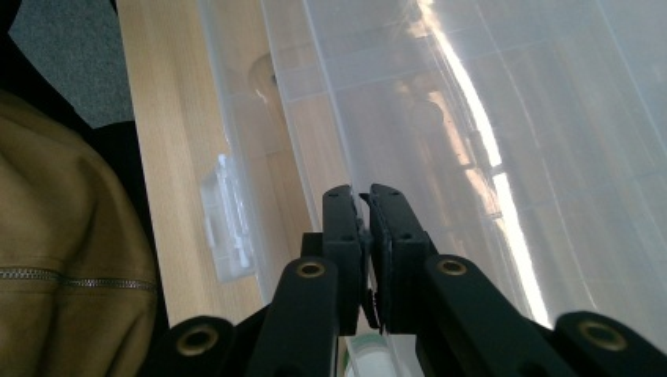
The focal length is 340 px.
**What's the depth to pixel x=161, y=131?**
It's about 29 cm away.

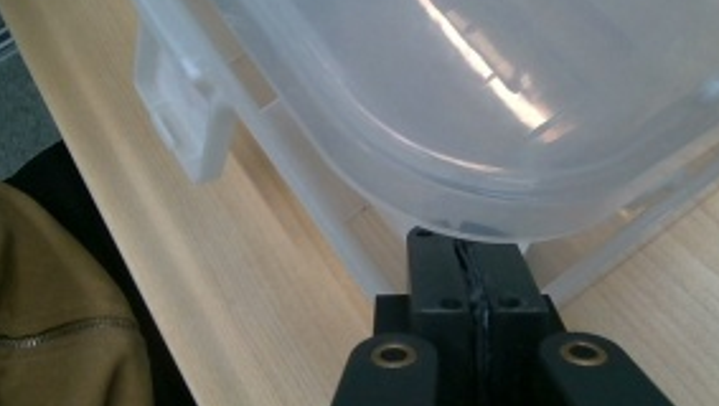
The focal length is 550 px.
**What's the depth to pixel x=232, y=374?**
It's about 25 cm away.

